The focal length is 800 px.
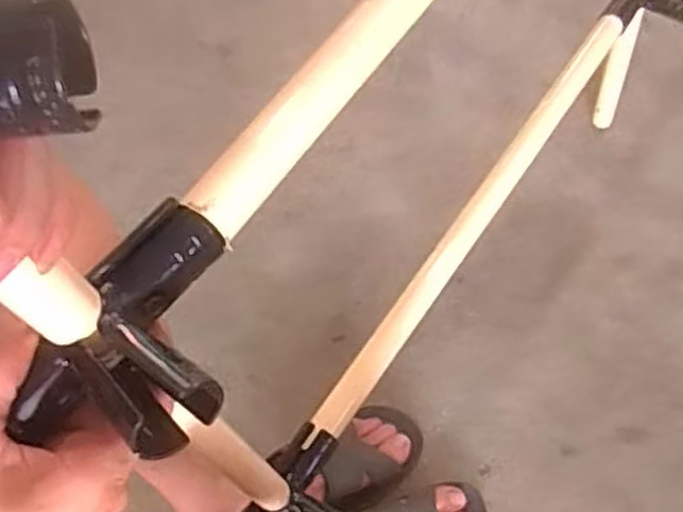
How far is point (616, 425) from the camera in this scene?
2.778 feet

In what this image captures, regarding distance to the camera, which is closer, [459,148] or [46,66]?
[46,66]

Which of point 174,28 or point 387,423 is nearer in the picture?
point 387,423

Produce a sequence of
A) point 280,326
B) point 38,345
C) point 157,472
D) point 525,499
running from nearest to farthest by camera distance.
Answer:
point 38,345, point 157,472, point 525,499, point 280,326

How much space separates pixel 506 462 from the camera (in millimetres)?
841

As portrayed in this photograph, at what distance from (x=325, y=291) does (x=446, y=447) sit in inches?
9.52

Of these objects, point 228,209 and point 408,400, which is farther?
point 408,400

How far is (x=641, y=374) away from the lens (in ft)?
2.875

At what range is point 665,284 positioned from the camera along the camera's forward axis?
36.75 inches

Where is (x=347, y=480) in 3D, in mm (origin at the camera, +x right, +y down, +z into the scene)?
(7, 229, 800)

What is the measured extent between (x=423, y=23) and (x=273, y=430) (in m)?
0.656

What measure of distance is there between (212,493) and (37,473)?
1.371 ft

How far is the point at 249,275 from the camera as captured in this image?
99.6 cm

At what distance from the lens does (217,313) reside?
97.0cm

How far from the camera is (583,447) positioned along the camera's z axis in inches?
32.93

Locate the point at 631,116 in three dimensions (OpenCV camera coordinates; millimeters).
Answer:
(385, -185, 1053)

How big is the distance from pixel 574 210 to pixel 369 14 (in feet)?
2.165

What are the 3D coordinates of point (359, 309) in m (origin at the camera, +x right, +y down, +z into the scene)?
(0.022, 0.064, 0.951)

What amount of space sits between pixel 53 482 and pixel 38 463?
11mm

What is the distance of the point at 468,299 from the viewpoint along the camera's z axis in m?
0.944

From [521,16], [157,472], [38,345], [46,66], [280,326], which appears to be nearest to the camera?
[46,66]

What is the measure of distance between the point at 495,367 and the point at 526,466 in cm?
12.0

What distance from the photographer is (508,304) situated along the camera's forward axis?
93.6cm
